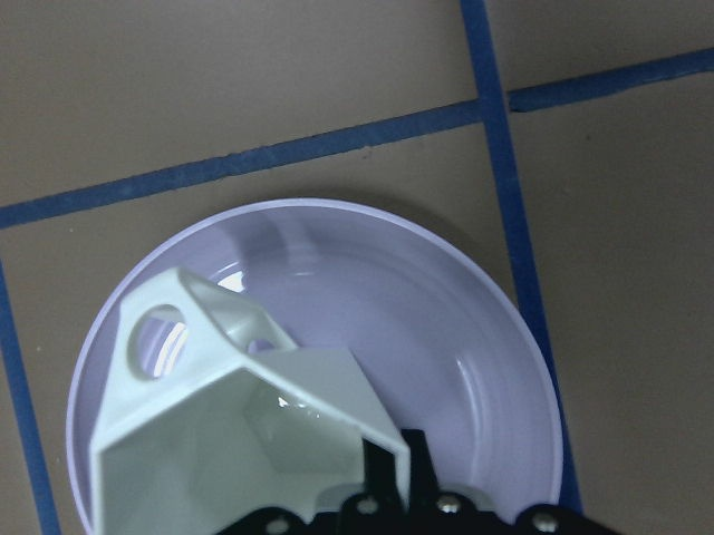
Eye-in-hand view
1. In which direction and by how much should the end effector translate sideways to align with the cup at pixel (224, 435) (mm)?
It's 62 mm to the left.
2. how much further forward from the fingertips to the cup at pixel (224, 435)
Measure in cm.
Approx. 2.8 cm.
